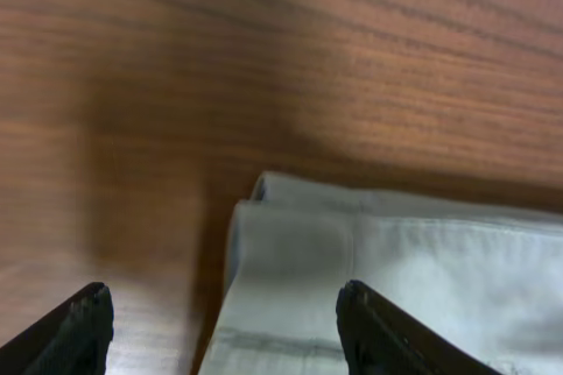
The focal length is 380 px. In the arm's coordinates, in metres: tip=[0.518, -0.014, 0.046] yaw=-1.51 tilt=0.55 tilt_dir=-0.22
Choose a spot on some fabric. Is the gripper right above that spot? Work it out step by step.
Fabric: pixel (484, 268)
Spot straight below the gripper: (201, 263)
Error right in the picture ≈ 0.109 m
Error up in the picture ≈ -0.002 m
Picture right, in the arm's axes = (cos(yaw), sin(yaw)) = (cos(-1.51), sin(-1.51)) = (0.061, -0.998)
Picture up, in the arm's axes = (-sin(yaw), cos(yaw)) = (0.998, 0.061)
Move = error right × picture right + error up × picture up = 0.109 × (0.061, -0.998) + (-0.002) × (0.998, 0.061) = (0.005, -0.109) m
Target = tip + move = (0.518, -0.014) + (0.005, -0.109) = (0.523, -0.123) m
Length of the move = √(0.005² + (-0.109)²) = 0.109 m
Lined up (within 0.02 m)? 0.109 ≥ 0.02, so no
